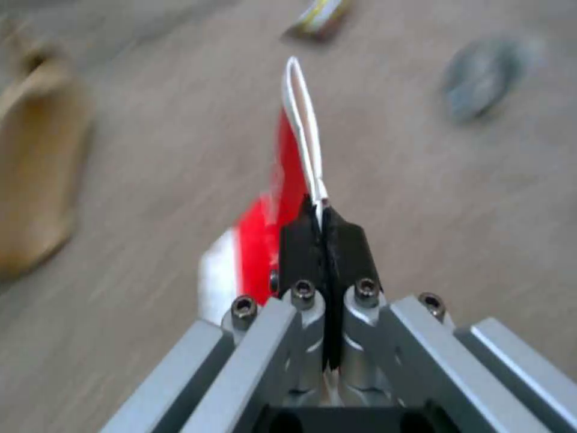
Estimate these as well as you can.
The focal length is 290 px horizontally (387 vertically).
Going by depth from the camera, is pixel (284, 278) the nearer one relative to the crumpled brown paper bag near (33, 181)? Yes
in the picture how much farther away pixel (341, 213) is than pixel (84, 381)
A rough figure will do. 9 centimeters
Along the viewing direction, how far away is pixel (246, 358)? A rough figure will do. 7 centimeters
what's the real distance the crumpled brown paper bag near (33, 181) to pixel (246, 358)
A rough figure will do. 24 centimeters
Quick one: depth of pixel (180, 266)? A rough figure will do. 23 centimeters
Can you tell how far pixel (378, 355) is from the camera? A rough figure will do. 9 centimeters
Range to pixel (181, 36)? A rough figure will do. 43 centimeters
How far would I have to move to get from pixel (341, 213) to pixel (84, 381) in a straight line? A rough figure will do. 22 centimeters
